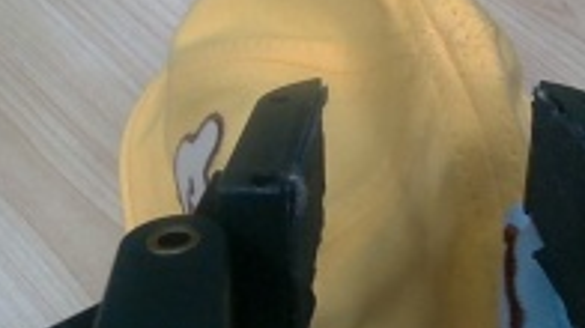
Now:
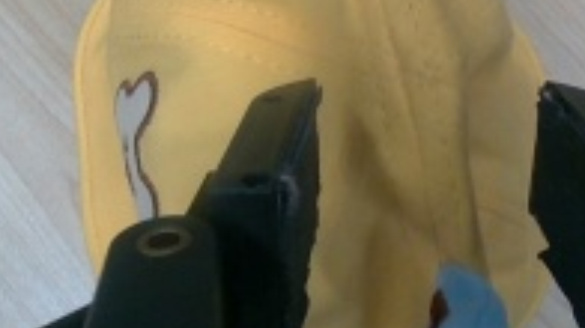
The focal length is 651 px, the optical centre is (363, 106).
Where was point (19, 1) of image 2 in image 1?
[65, 111]
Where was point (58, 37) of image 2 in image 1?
[102, 139]
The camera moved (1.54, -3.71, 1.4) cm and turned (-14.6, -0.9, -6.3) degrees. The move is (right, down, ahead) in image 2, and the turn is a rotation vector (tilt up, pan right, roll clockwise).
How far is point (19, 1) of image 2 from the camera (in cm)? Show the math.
Match in image 1: (65, 111)
Lens distortion: small
Without the rotation = (65, 111) rotated by (14.6, 0.9, 6.3) degrees = (77, -91)
Shift in y = -91 - 1 = -92 px
Pixels from centre = -91 - 106 = -197 px
Depth = (focal length * move down - pixels from centre * move ahead) / shift = (651 * (-3.71) - (-197) * 1.4) / (-92) = (-2415.21 - (-275.8)) / (-92) = -2139.41 / (-92) = 23.3 cm
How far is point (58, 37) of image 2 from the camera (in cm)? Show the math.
Match in image 1: (102, 139)
Lens distortion: small
Without the rotation = (102, 139) rotated by (14.6, 0.9, 6.3) degrees = (115, -57)
Shift in y = -57 - 37 = -94 px
Pixels from centre = -57 - 106 = -163 px
Depth = (focal length * move down - pixels from centre * move ahead) / shift = (651 * (-3.71) - (-163) * 1.4) / (-94) = (-2415.21 - (-228.2)) / (-94) = -2187.01 / (-94) = 23.3 cm
